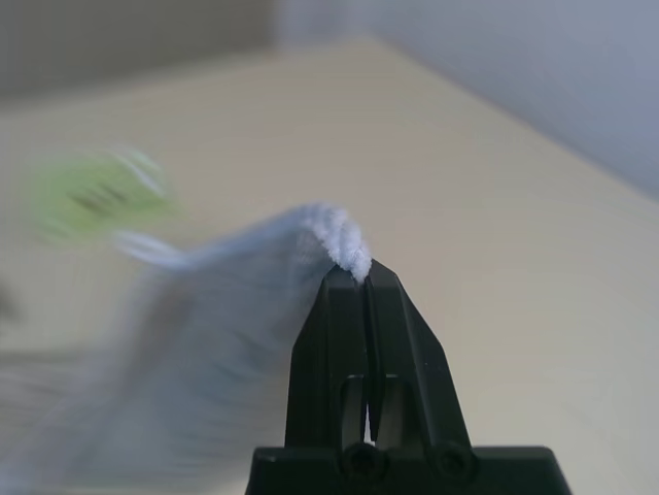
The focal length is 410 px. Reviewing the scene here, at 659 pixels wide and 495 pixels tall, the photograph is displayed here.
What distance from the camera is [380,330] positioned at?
9.5 centimetres

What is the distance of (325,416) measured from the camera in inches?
3.09

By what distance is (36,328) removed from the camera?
407mm

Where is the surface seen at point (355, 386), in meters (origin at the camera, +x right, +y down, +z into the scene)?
(0.007, 0.029, 0.086)

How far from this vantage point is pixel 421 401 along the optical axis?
77 millimetres

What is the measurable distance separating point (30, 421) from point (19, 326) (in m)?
0.110

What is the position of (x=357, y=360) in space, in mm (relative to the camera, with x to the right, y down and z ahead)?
(7, 25, 88)

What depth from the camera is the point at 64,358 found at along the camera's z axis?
0.392 meters

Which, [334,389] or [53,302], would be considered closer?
[334,389]

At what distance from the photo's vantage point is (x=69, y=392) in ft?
1.175

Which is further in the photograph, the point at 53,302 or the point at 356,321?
the point at 53,302

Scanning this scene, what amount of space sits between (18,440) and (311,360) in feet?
1.264

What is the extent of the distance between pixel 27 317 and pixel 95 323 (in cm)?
7.0

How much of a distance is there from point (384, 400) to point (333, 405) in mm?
14

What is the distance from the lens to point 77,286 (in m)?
0.444

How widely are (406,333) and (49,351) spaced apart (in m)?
0.425

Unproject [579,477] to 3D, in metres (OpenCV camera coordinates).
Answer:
(0.228, 0.206, 0.359)

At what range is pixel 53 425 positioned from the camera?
0.334 m

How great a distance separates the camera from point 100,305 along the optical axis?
1.416ft
